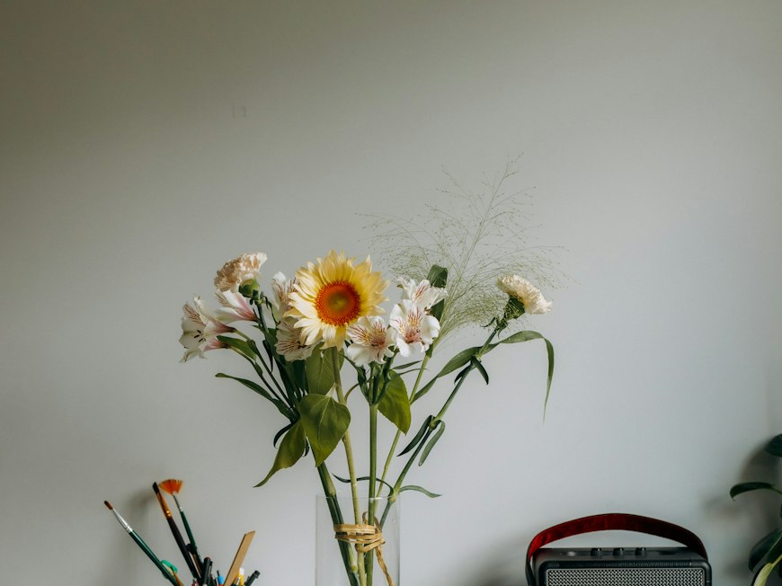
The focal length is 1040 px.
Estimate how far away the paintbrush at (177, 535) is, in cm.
159.6
